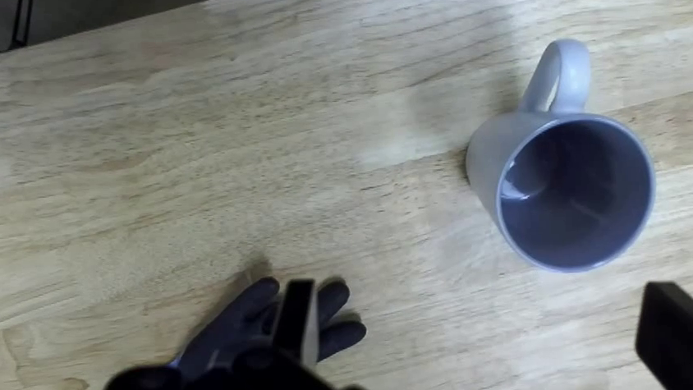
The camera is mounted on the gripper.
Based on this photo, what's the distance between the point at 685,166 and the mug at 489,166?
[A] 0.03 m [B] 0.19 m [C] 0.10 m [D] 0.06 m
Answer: [B]
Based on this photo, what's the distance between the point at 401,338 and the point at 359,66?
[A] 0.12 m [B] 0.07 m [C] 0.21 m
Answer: [C]
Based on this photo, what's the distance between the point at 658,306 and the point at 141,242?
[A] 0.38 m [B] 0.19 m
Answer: [A]
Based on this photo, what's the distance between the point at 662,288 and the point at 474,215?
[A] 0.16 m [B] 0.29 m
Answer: [B]
